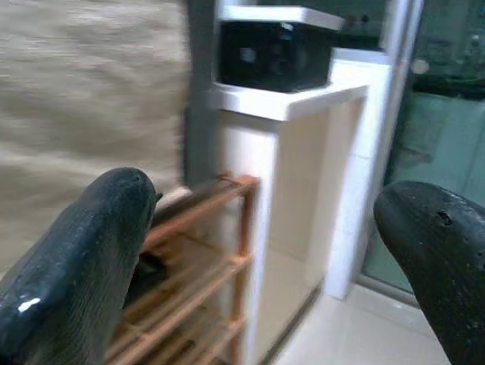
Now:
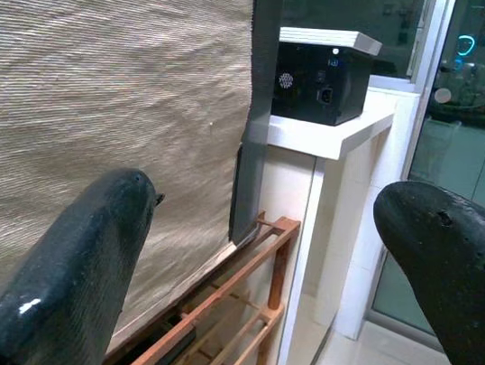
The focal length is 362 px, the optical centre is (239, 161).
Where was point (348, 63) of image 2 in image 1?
[300, 37]
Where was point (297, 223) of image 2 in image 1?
[258, 179]
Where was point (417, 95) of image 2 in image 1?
[390, 66]
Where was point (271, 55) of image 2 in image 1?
[208, 31]
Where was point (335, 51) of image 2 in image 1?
[288, 26]
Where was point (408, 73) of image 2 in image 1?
[381, 46]
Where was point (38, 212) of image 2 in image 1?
[3, 139]
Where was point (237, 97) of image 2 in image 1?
[174, 64]
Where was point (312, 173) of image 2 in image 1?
[269, 135]
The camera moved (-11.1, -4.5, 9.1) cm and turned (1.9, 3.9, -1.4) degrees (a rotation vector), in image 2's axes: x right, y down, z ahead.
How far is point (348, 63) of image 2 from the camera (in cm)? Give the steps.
Same point in image 1: (300, 37)
Lens distortion: small
Corrected for the turn = (300, 37) rotated by (-1.9, -3.9, 1.4) degrees = (277, 53)
Shift in x = 277 - 348 = -71 px
Pixels from centre = 277 - 239 = 38 px
Depth = (focal length * move right - pixels from centre * move ahead) / shift = (362 * (-11.1) - 38 * 9.1) / (-71) = (-4018.2 - 345.8) / (-71) = -4364 / (-71) = 61.5 cm
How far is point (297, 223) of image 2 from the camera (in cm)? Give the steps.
Same point in image 1: (258, 179)
Lens distortion: small
Corrected for the turn = (258, 179) rotated by (-1.9, -3.9, 1.4) degrees = (233, 191)
Shift in x = 233 - 297 = -64 px
Pixels from centre = 233 - 239 = -6 px
Depth = (focal length * move right - pixels from centre * move ahead) / shift = (362 * (-11.1) - (-6) * 9.1) / (-64) = (-4018.2 - (-54.6)) / (-64) = -3963.6 / (-64) = 61.9 cm
